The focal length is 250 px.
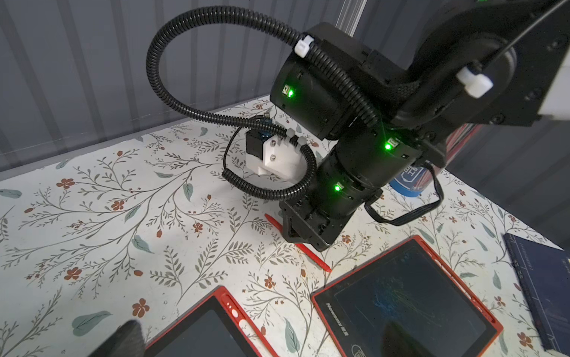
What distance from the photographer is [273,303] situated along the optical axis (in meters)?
0.284

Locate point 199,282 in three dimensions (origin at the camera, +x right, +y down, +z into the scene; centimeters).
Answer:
(-9.8, 11.1, 27.4)

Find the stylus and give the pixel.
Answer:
(314, 256)

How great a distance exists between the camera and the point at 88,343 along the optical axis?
0.208 meters

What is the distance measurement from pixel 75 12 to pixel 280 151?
28.7 centimetres

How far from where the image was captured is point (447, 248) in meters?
0.424

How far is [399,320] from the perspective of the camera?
0.315 metres

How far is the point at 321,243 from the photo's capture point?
0.244 metres

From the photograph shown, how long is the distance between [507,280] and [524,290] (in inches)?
0.85

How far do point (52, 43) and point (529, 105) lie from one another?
440 millimetres

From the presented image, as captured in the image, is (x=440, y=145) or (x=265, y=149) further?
(x=265, y=149)

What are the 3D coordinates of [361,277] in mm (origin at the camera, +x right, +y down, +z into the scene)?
(98, 122, 338)

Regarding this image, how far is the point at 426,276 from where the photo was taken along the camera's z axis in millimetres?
371

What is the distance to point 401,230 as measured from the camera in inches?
16.65

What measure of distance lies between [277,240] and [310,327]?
10.6 centimetres

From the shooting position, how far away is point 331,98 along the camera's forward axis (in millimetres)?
190

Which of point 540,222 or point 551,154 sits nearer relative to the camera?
point 551,154

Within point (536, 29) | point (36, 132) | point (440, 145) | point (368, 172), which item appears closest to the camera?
point (536, 29)
